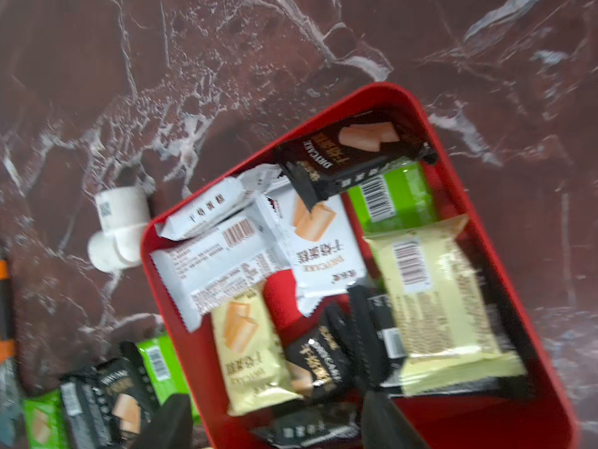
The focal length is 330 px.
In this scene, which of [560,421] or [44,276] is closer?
[560,421]

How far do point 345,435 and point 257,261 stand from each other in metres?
0.11

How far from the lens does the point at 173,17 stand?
259 mm

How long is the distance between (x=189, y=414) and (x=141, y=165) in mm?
236

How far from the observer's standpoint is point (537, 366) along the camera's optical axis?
16.7 cm

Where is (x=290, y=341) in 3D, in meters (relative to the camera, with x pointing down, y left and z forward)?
(0.078, 0.007, 0.238)

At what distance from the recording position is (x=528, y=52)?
0.20m

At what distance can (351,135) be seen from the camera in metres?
0.19

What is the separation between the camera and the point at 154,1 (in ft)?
0.86

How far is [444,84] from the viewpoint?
0.685 ft

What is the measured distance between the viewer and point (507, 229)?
0.20 m

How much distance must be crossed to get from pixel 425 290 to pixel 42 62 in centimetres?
38.8

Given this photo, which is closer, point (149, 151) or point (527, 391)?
point (527, 391)

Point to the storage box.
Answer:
[524,445]

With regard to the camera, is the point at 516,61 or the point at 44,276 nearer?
the point at 516,61

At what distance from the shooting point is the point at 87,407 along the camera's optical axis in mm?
291

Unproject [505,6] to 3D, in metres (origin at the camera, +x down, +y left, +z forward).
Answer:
(-0.117, -0.118, 0.198)

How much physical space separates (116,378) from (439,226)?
27.9 centimetres
